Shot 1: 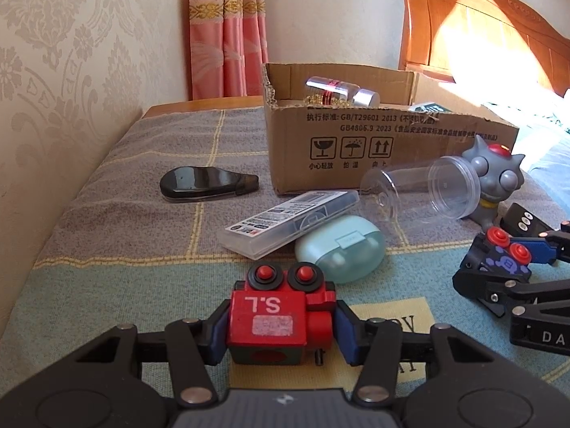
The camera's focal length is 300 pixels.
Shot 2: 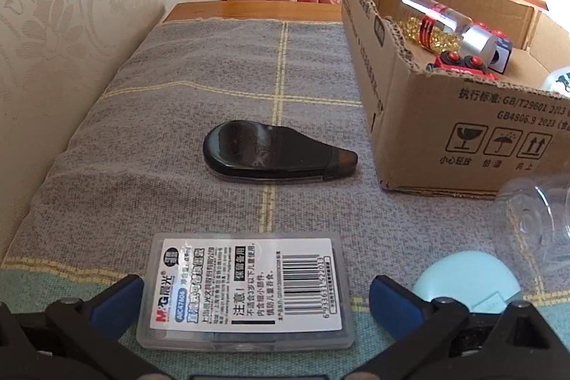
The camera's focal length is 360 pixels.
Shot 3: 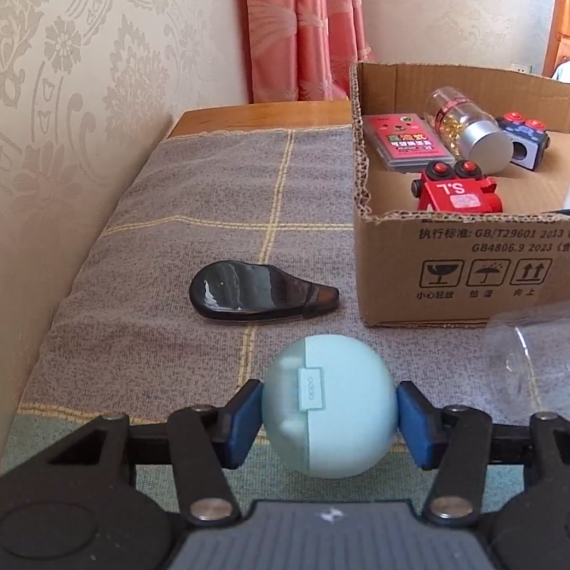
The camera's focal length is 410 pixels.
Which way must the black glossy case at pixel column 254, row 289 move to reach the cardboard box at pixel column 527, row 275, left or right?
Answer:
right
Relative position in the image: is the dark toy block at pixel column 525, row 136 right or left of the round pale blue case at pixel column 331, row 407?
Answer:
right
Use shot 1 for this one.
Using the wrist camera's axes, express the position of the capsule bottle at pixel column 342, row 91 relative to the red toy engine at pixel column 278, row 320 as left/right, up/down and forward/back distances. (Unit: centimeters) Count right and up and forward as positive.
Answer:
(+7.3, +21.1, +20.0)
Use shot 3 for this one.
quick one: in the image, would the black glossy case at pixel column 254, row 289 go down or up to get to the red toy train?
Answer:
up
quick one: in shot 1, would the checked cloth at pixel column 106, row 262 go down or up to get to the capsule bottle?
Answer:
up
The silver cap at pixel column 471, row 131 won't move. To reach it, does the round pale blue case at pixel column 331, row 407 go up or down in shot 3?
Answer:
up
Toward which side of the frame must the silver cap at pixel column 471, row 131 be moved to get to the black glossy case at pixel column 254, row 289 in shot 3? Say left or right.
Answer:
left
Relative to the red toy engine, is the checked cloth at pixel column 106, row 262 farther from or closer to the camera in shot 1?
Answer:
farther
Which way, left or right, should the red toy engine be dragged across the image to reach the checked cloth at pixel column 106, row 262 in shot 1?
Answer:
left
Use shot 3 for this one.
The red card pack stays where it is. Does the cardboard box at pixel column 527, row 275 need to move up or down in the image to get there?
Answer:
up
